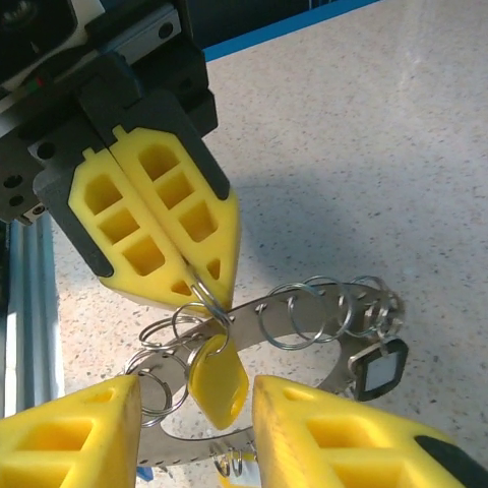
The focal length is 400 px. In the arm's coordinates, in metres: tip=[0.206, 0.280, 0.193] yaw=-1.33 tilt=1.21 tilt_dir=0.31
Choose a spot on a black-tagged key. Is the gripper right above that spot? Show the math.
Black-tagged key: at (377, 366)
Going straight down, the gripper lands: below the image
Offset right in the image ≈ 0.058 m
Offset up in the image ≈ 0.031 m
Image right, in the arm's axes = (cos(yaw), sin(yaw)) = (cos(-1.33), sin(-1.33)) = (0.238, -0.971)
Image up, in the arm's axes = (-sin(yaw), cos(yaw)) = (0.971, 0.238)
Move = offset right × image right + offset up × image up = 0.058 × (0.238, -0.971) + 0.031 × (0.971, 0.238) = (0.044, -0.049) m
Target = tip + move = (0.206, 0.280) + (0.044, -0.049) = (0.250, 0.231) m
Length of the move = √(0.044² + (-0.049)²) = 0.066 m
Lined up (within 0.02 m)? 0.066 ≥ 0.02, so no
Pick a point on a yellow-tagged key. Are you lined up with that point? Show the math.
Yellow-tagged key: at (217, 385)
Going straight down, the gripper lands: below the image
Offset right in the image ≈ 0.000 m
Offset up in the image ≈ 0.017 m
Image right, in the arm's axes = (cos(yaw), sin(yaw)) = (cos(-1.33), sin(-1.33)) = (0.238, -0.971)
Image up, in the arm's axes = (-sin(yaw), cos(yaw)) = (0.971, 0.238)
Move = offset right × image right + offset up × image up = 0.000 × (0.238, -0.971) + 0.017 × (0.971, 0.238) = (0.017, 0.004) m
Target = tip + move = (0.206, 0.280) + (0.017, 0.004) = (0.223, 0.284) m
Length of the move = √(0.017² + 0.004²) = 0.017 m
Lined up (within 0.02 m)? 0.017 < 0.02, so yes
